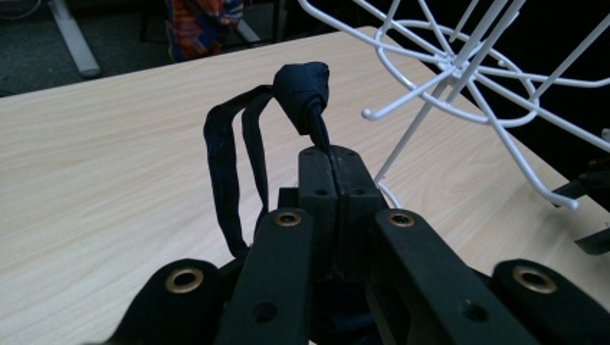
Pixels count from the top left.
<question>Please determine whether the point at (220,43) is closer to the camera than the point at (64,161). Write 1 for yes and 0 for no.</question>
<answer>0</answer>
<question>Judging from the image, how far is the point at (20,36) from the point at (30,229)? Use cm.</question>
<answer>147.0 cm</answer>
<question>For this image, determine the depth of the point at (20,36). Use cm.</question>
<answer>125.0 cm</answer>
